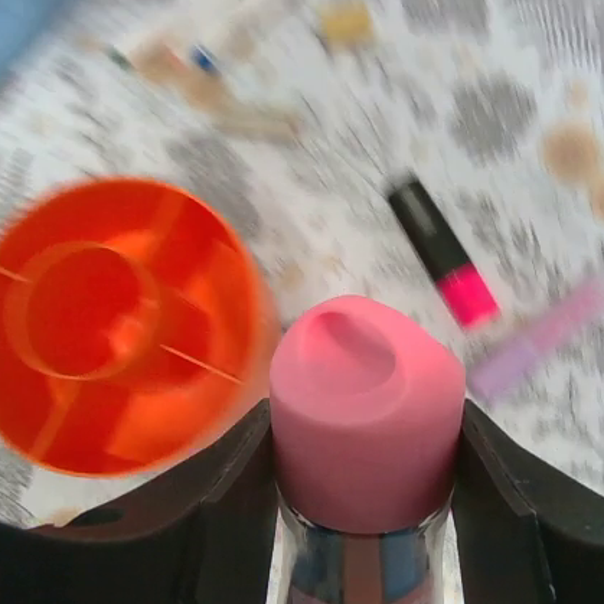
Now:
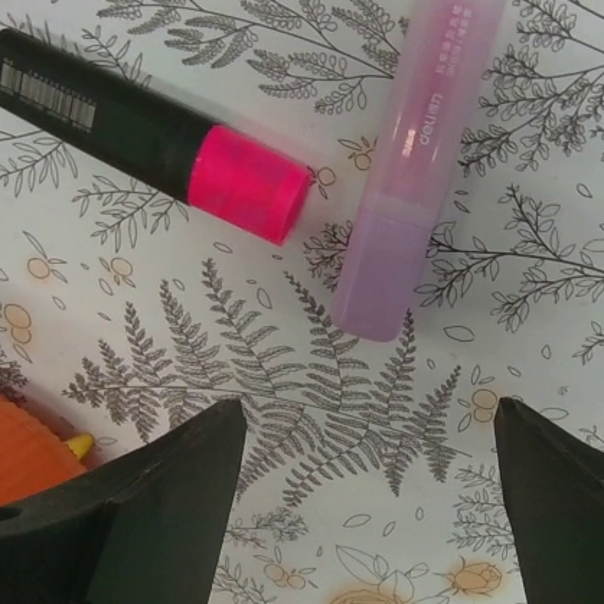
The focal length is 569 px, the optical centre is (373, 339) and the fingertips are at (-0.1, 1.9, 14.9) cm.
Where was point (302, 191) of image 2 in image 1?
[493, 314]
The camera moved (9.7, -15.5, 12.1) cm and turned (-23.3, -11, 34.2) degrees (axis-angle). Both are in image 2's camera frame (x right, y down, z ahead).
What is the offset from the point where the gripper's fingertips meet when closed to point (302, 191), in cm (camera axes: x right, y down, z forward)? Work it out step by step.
Same point in image 1: (493, 314)
Lens distortion: small
Corrected for the turn = (493, 314) rotated by (23.3, 11, -34.2) degrees = (514, -49)
Shift in y = -49 - 191 = -240 px
Pixels from centre = -49 - 339 = -388 px
Depth = (focal length * move down - pixels from centre * move ahead) / shift = (569 * (-15.5) - (-388) * 12.1) / (-240) = (-8819.5 - (-4694.8)) / (-240) = -4124.7 / (-240) = 17.2 cm
Right of the camera = (x - centre x) * depth / focal length = (302 - 373) * 17.2 / 569 = -2.1 cm
Down from the camera = (y - centre y) * depth / focal length = (191 - 339) * 17.2 / 569 = -4.5 cm
Offset = (right, down, depth) - fingertips = (-2.1, -4.5, 17.2) - (-0.1, 1.9, 14.9) = (-2.0, -6.4, 2.3) cm
Between the fingers? no
